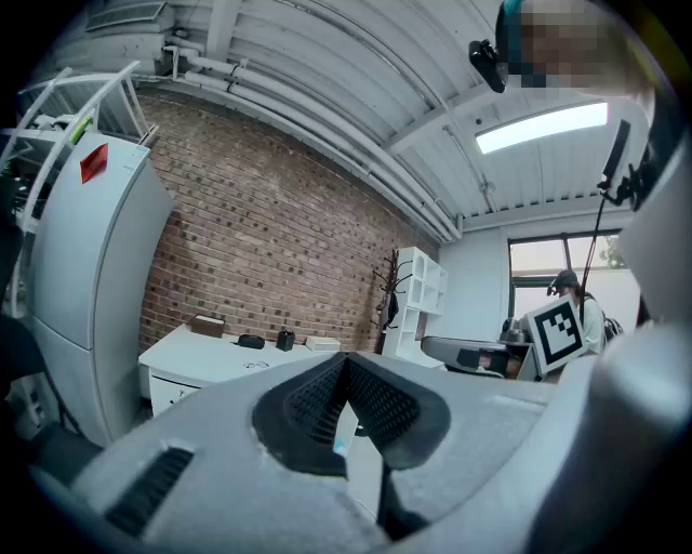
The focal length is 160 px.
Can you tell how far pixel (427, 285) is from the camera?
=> The camera is 192.8 centimeters from pixel (427, 285).
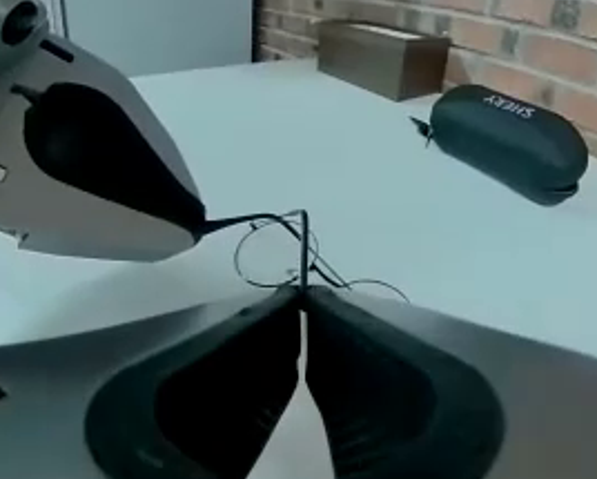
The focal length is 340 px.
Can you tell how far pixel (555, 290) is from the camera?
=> The camera is 20.5 centimeters from pixel (555, 290).
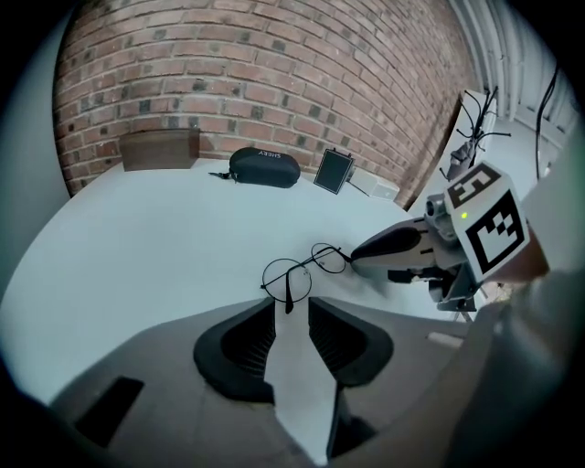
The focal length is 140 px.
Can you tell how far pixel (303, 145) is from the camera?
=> The camera is 47.8 centimeters from pixel (303, 145).
